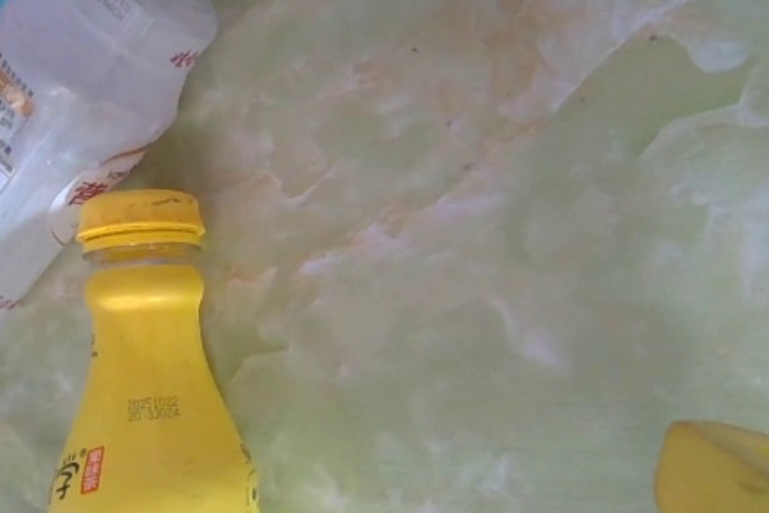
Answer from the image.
Query: After a pan to centre the yellow cap near (118, 219) that stops halfway, on which side of centre does the yellow cap near (118, 219) remain, left or right?
Options: left | right
Result: left
Query: Which side of the yellow cap near (118, 219) would you tap to send it toward the middle of the picture, right or left?
Options: left | right
Result: left
